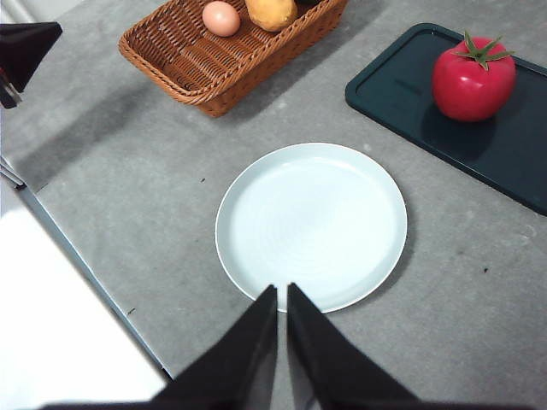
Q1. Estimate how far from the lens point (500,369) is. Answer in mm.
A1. 298 millimetres

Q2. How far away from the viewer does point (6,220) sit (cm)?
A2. 46.5 centimetres

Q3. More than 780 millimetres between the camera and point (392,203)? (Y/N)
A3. N

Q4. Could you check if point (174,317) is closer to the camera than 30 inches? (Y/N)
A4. Y

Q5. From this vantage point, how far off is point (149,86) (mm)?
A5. 547 millimetres

